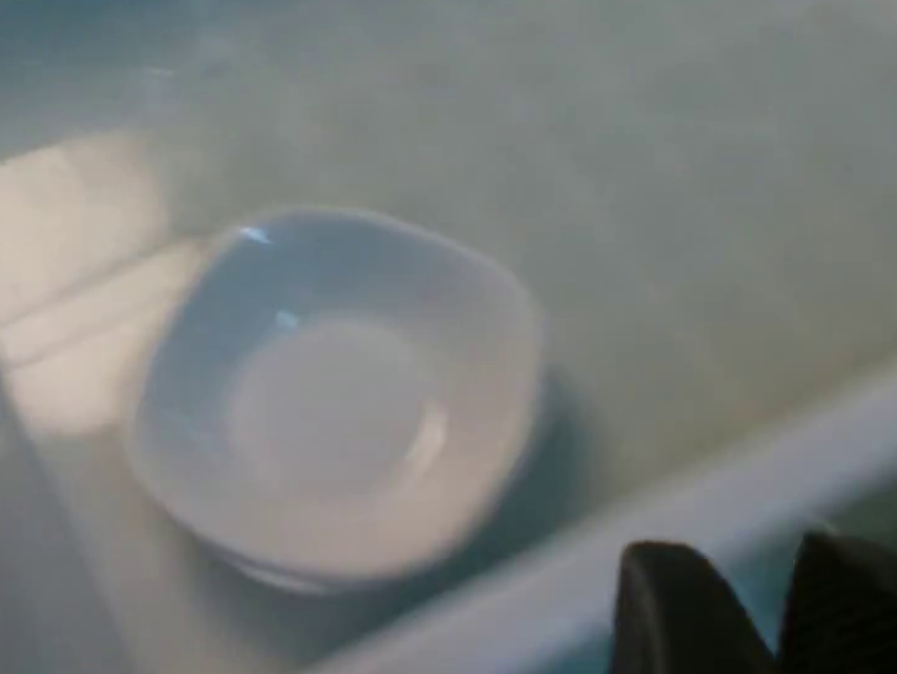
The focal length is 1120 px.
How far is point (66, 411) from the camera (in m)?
0.39
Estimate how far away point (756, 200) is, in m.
0.41
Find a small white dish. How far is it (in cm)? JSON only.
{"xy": [337, 412], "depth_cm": 38.3}
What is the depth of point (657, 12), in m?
0.45
